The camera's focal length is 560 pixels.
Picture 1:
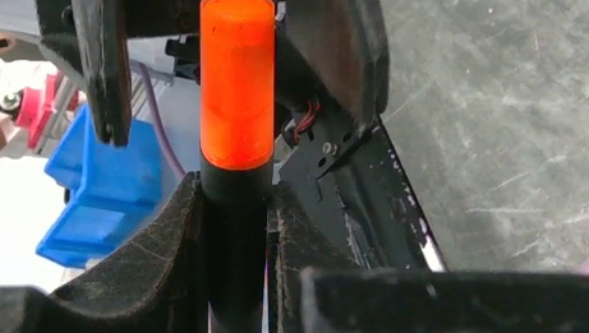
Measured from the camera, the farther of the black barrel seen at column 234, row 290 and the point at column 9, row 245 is the point at column 9, row 245.
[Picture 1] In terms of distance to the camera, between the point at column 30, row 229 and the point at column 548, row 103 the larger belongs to the point at column 30, row 229.
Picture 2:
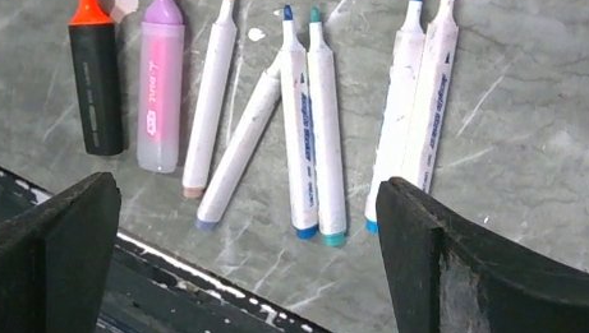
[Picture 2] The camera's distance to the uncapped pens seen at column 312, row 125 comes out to 10.3 inches.
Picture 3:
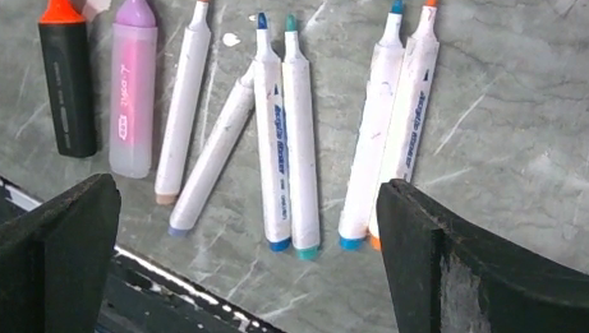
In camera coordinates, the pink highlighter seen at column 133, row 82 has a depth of 10.5 inches.
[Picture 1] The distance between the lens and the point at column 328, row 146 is 18.8 inches.
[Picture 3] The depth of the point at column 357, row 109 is 9.6 inches.
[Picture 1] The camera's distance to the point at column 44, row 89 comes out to 54.1 inches.
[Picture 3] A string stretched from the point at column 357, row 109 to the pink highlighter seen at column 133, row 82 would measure 4.3 inches.
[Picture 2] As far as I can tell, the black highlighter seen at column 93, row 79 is 11.5 inches from the camera.
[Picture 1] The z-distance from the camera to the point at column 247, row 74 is 4.3 inches.
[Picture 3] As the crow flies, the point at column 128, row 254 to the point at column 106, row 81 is 3.9 inches.
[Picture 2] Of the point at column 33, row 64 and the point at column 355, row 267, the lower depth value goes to the point at column 355, row 267.
